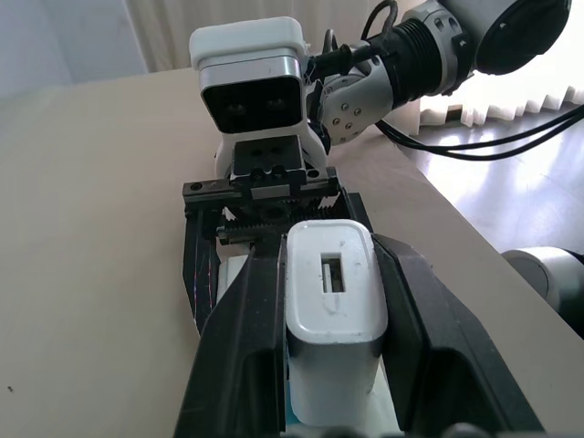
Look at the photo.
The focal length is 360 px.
Tell me which of point (422, 200) and point (322, 365) is more distant from the lens. Point (422, 200).
What's the straight distance from point (373, 351) over to point (299, 146) (cm)? Approximately 12.3 centimeters.
How far off is point (274, 310) from point (422, 200) (cm)? Approximately 20.8 centimeters.
